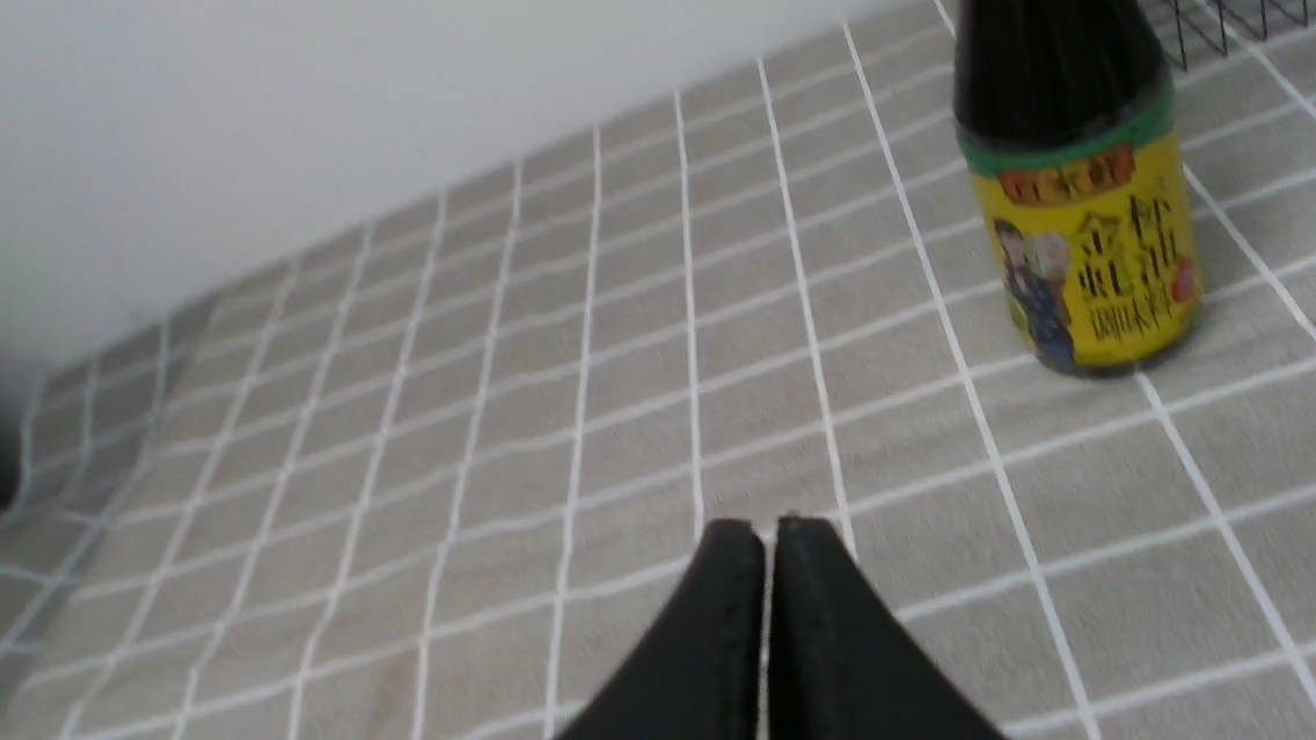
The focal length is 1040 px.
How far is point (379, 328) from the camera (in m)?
0.52
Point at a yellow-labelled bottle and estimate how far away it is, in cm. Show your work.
Position in the image: (1062, 107)
Opposite edges: (963, 149), (1172, 118)
Size in the image = √((1172 − 963)² + (149 − 118)²) = 211 px
True size ≈ 5.4 cm
Distance from the camera = focal length × true size ÷ size in the image = 1040 × 5.4 ÷ 211 = 26.6 cm
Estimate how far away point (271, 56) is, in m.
0.54
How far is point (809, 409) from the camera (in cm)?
35.9
